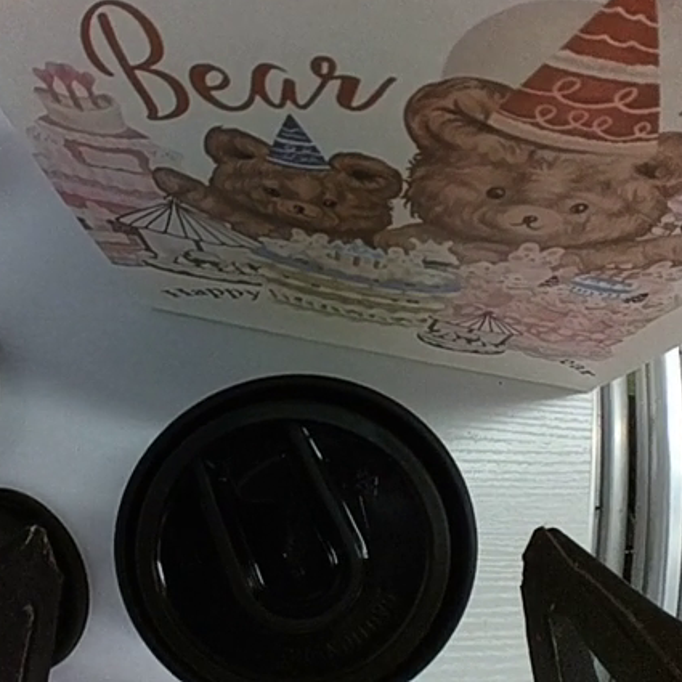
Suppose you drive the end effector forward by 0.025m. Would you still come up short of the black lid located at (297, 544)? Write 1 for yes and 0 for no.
0
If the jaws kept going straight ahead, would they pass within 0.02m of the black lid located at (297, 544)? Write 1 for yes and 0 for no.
1
